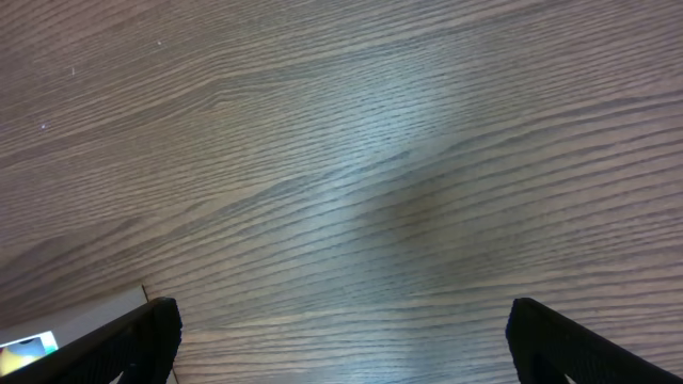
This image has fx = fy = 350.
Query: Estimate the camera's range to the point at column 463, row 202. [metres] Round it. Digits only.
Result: 0.28
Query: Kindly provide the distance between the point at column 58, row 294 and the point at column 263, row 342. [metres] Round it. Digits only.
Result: 0.22
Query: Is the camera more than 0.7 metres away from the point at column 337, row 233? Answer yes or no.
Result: no
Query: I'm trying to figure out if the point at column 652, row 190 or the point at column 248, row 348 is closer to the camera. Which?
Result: point at column 652, row 190
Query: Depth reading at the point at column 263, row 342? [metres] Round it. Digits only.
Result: 0.32
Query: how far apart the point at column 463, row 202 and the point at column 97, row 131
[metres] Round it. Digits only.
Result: 0.34
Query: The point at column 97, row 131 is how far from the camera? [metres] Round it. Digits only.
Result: 0.33
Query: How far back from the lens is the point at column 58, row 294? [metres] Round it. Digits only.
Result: 0.35
